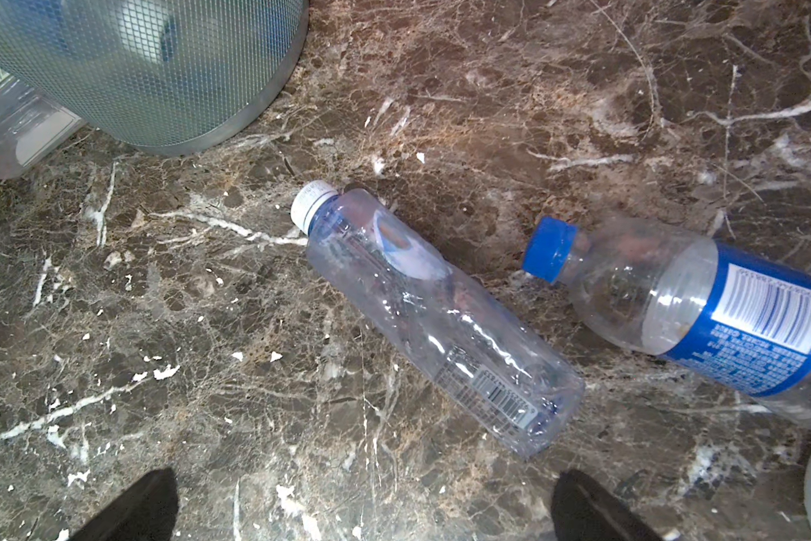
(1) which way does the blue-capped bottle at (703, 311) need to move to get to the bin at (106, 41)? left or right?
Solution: left
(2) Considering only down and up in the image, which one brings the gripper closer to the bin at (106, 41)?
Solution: up
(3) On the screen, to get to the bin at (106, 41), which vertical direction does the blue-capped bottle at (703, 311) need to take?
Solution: up
